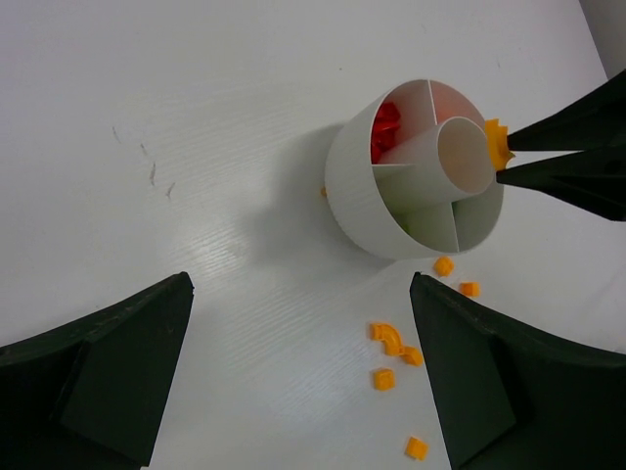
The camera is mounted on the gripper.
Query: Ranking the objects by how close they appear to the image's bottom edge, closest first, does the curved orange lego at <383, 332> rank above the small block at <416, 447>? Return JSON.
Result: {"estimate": "no"}
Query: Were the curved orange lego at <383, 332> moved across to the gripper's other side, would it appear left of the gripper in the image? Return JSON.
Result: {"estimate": "yes"}
